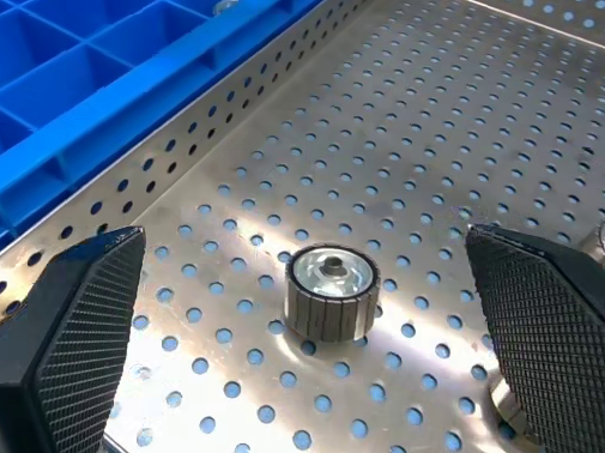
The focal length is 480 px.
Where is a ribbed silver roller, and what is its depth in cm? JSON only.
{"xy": [333, 288], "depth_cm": 18.3}
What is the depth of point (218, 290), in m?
0.214
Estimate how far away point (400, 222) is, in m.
0.248
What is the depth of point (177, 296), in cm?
20.9
